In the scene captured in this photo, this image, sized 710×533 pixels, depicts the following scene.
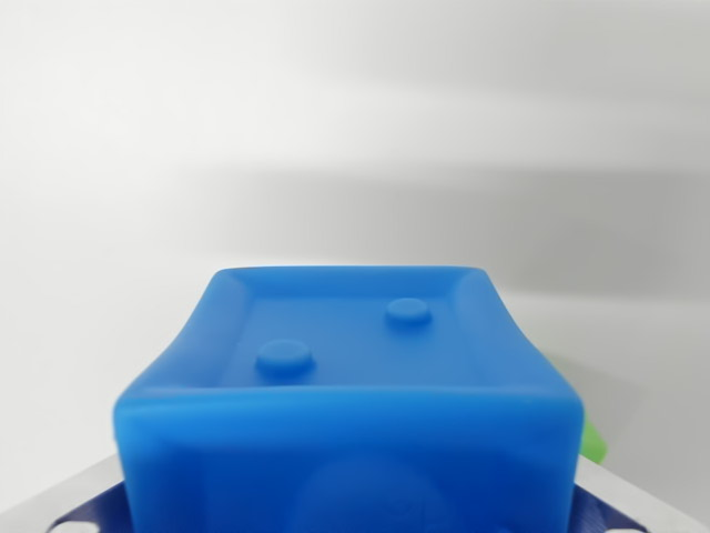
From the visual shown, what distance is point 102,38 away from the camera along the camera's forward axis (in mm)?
231

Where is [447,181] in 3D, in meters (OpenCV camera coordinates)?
(0.037, -0.038, 0.246)

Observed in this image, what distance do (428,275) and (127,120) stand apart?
0.185m

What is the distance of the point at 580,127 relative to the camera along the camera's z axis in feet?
0.785

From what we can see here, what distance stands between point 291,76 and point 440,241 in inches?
3.78

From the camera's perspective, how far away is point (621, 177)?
245 millimetres

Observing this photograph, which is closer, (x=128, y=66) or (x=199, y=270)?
(x=128, y=66)

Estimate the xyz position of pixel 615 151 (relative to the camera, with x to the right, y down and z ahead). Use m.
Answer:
(0.108, -0.050, 0.242)

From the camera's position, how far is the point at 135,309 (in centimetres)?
26.4

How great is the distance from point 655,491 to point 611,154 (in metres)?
0.176

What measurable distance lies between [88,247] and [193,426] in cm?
21.6

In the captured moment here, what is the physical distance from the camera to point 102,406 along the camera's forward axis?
0.279 meters

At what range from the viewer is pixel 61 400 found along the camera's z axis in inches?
10.95

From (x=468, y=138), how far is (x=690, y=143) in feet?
0.309

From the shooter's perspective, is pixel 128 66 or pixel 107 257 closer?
pixel 128 66

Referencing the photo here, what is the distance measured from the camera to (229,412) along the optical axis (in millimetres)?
69

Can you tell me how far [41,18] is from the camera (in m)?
0.229

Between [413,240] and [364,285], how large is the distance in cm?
15.2

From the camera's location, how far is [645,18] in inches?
8.94

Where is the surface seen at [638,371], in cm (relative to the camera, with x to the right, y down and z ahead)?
(13.2, 5.0, 27.2)
